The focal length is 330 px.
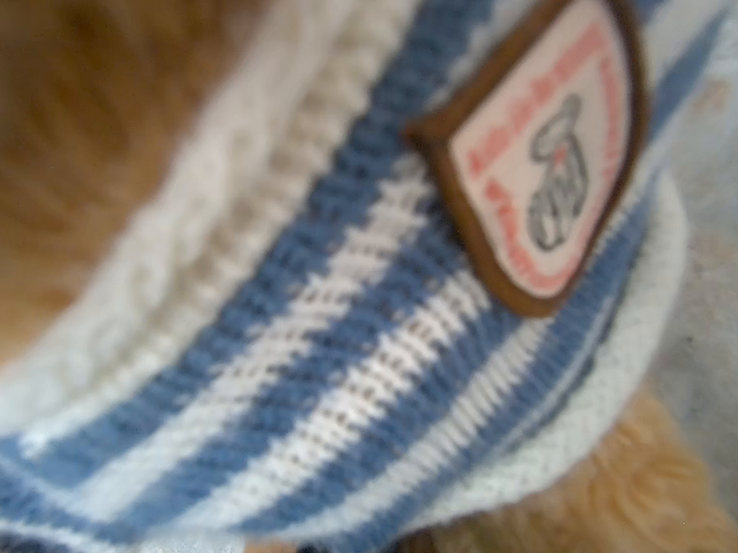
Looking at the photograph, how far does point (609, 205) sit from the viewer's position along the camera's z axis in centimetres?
6.2

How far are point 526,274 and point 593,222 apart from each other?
0.016m

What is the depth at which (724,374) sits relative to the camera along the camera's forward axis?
0.367ft

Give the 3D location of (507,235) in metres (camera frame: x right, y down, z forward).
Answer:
(0.022, -0.006, 0.055)

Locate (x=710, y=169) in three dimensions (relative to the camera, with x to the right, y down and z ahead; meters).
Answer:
(0.115, -0.034, 0.125)

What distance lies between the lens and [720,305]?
0.117 m

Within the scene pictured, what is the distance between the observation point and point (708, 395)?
0.111 m

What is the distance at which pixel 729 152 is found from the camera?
0.125 m

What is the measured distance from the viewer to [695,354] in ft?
0.376

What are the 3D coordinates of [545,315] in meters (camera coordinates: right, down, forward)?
(0.031, 0.007, 0.061)

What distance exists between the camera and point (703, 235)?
12.2 centimetres

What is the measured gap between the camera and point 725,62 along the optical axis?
0.131m

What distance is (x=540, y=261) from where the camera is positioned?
0.190 feet
